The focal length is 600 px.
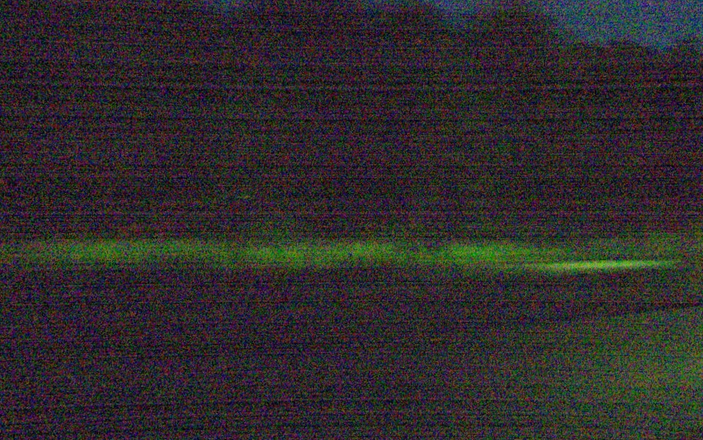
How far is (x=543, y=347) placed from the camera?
365cm

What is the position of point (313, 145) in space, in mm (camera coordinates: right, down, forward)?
(-1713, -3345, 28312)

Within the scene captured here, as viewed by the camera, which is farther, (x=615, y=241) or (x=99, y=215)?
(x=615, y=241)

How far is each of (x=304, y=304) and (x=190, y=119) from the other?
77.7 feet

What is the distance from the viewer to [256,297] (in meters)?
3.27

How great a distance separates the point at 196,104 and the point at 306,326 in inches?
968

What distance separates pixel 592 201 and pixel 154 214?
22.7 metres

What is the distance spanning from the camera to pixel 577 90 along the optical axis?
30186 millimetres

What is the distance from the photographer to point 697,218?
37355mm

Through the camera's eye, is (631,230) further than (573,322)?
Yes

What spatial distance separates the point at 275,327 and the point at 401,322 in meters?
0.72

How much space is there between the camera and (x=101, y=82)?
2417 centimetres

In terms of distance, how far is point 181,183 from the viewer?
2296 cm

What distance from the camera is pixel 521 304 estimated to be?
3816 millimetres

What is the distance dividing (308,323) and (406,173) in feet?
82.7

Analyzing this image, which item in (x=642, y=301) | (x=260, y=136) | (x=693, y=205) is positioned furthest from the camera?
(x=693, y=205)

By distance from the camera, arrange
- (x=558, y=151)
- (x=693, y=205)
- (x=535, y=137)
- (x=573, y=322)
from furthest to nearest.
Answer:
(x=693, y=205)
(x=535, y=137)
(x=558, y=151)
(x=573, y=322)

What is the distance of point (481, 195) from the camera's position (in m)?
27.9

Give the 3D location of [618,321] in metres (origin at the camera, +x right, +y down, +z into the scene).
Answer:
(1.80, 0.66, 3.86)

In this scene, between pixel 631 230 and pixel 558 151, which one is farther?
pixel 631 230

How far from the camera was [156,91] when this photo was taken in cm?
2240

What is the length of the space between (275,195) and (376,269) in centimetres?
2142

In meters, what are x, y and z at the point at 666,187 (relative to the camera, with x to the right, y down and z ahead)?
(21.14, -2.08, 37.98)
